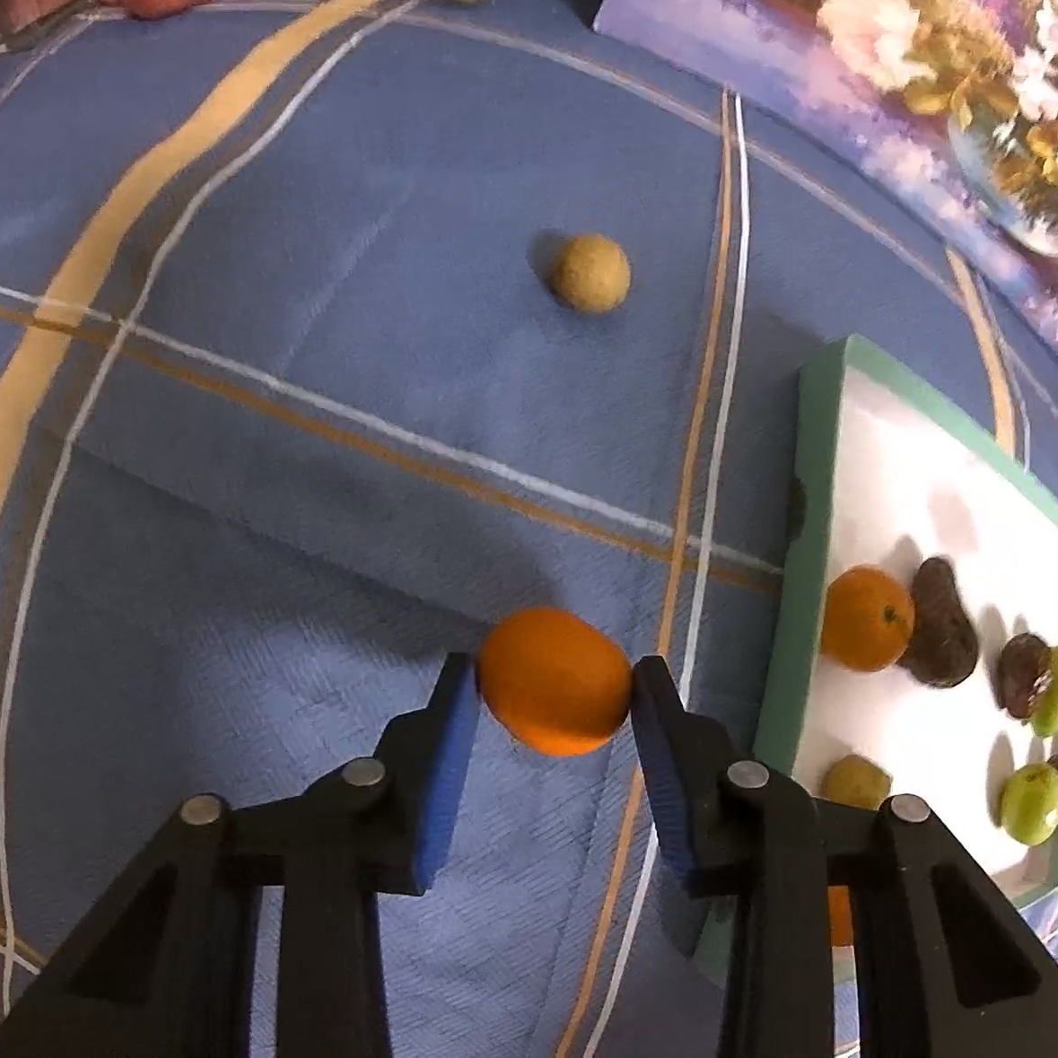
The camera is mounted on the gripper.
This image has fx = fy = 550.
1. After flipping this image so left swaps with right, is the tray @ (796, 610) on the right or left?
Left.
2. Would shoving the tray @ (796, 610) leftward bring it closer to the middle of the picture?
Yes.
